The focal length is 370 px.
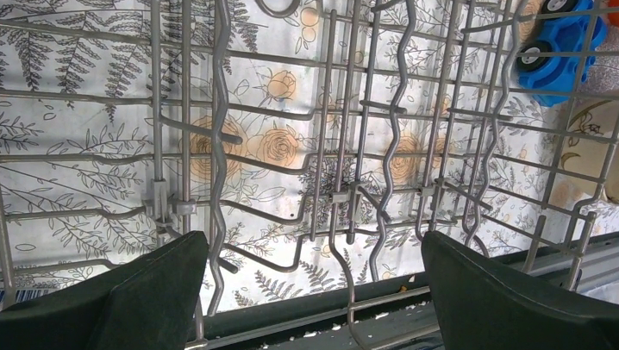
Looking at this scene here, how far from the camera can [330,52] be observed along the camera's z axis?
0.23 meters

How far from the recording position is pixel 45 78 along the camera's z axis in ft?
0.58

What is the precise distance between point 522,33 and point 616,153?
13.3 centimetres

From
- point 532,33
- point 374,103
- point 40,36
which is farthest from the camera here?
point 532,33

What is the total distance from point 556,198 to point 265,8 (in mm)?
396

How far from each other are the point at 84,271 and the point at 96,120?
84 mm

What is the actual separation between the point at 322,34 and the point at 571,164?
307mm

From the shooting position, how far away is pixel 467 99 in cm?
30.8

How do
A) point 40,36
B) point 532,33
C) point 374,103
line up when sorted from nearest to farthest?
point 40,36, point 374,103, point 532,33

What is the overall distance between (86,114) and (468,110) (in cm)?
26.2

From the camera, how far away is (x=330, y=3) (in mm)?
230

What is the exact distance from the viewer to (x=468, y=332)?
0.332ft

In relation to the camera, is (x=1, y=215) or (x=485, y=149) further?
(x=485, y=149)

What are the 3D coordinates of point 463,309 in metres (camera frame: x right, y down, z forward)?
(0.045, 0.039, 0.105)

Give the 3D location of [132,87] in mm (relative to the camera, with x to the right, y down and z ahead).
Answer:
(-90, -45, 193)

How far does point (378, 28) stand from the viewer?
0.790ft

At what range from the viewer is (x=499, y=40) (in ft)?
0.97

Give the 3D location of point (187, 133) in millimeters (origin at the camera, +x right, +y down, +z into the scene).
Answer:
(-66, -22, 203)

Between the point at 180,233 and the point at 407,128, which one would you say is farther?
the point at 407,128

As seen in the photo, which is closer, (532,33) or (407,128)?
(407,128)

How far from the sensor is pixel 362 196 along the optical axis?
10.97 inches

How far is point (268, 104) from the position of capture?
0.753 ft

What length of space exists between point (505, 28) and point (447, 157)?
111 millimetres
